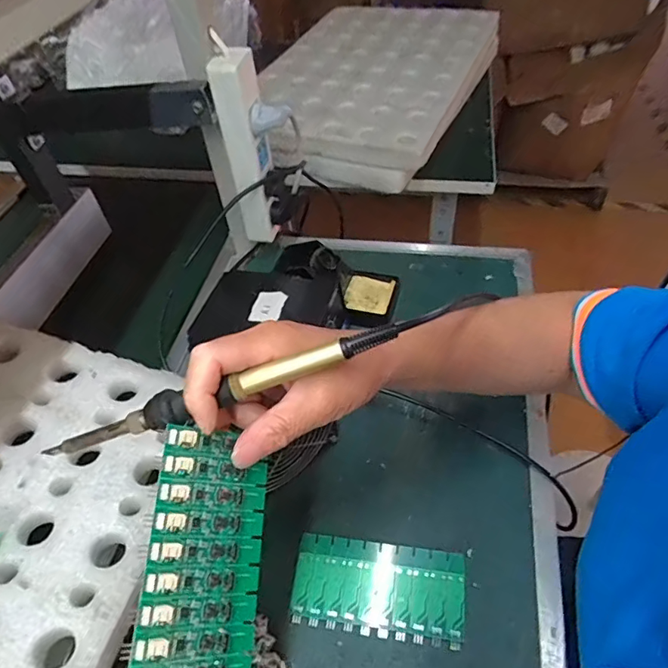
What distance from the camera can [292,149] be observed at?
80.1 cm

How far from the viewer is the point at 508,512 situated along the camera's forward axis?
450 mm

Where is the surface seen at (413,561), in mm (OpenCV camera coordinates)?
(67, 192, 419)

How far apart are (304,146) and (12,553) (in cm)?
65.3

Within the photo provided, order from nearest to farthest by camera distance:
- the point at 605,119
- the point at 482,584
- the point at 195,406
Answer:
the point at 195,406 → the point at 482,584 → the point at 605,119

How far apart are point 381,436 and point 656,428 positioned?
0.26 meters

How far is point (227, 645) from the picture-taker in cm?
25.5

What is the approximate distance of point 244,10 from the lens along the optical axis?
1.12m

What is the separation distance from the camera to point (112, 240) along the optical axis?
74.8cm

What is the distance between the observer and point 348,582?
1.362ft

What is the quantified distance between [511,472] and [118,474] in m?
0.35

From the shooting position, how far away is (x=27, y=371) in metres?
0.48

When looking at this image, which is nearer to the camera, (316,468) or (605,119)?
(316,468)

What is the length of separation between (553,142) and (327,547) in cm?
187.1

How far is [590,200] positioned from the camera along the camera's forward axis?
1911mm

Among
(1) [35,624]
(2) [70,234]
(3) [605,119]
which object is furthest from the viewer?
(3) [605,119]

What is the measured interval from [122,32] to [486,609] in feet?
3.92

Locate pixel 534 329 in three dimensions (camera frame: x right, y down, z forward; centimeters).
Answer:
(14.8, -0.3, 36.8)

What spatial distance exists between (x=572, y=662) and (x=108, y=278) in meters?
0.71

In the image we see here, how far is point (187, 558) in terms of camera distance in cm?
25.6

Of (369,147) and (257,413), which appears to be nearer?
(257,413)

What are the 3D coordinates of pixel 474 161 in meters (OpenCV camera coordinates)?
(0.233, -0.287, 0.828)

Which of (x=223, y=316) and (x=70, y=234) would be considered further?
(x=70, y=234)
